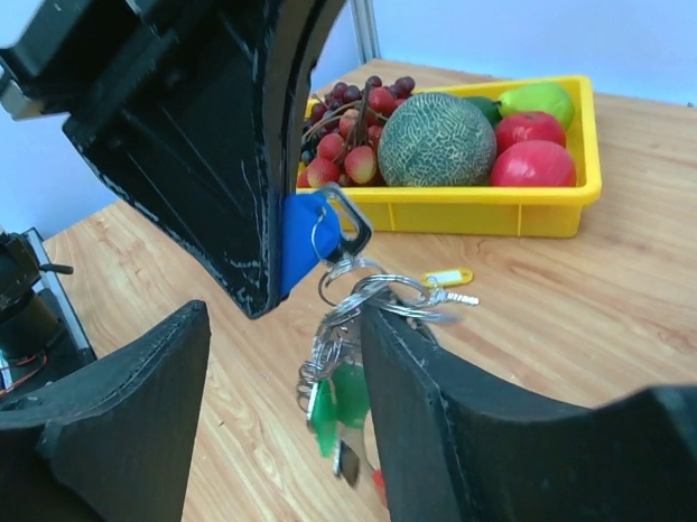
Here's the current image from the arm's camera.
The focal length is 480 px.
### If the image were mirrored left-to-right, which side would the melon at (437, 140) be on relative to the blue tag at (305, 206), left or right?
left

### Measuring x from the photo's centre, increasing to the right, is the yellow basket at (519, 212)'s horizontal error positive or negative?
positive

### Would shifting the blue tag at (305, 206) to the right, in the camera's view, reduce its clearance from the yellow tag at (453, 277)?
yes

